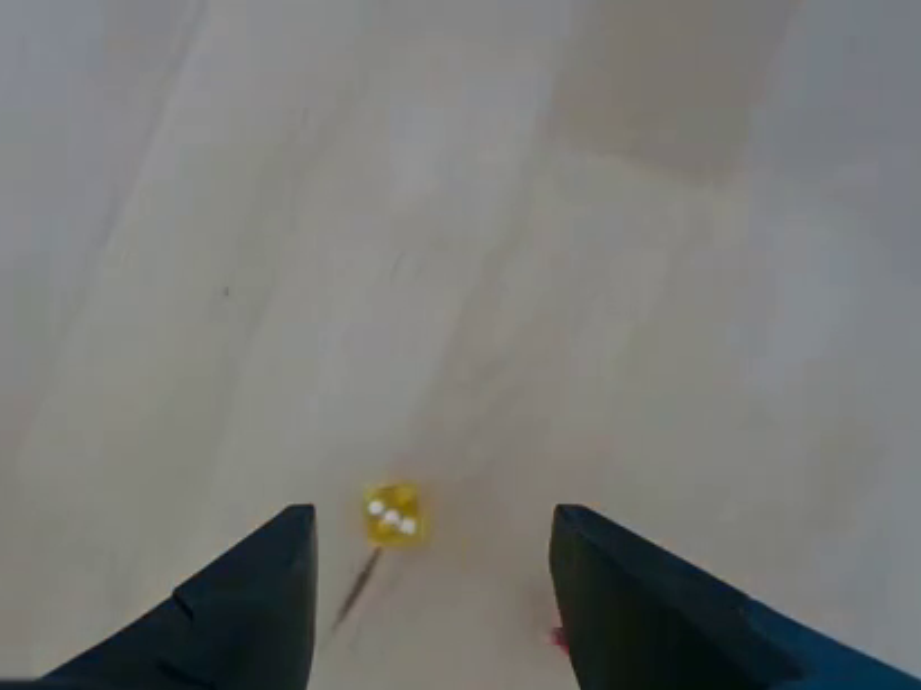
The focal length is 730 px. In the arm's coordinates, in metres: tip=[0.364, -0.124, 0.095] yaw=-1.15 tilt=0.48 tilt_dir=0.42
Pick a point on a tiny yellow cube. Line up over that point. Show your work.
Tiny yellow cube: pixel (397, 514)
Spot straight below the gripper: (397, 523)
Offset right in the image ~ 0.000 m
Offset up in the image ~ 0.002 m
Image right, in the arm's axes = (cos(yaw), sin(yaw)) = (cos(-1.15), sin(-1.15)) = (0.408, -0.913)
Image up, in the arm's axes = (-sin(yaw), cos(yaw)) = (0.913, 0.408)
Move = offset right * image right + offset up * image up = 0.000 * (0.408, -0.913) + 0.002 * (0.913, 0.408) = (0.002, 0.001) m
New position = tip + move = (0.364, -0.124) + (0.002, 0.001) = (0.366, -0.123) m
Length of the move = sqrt(0.002**2 + 0.001**2) = 0.002 m
Lined up before moving (within 0.02 m)? 0.002 < 0.02, so yes
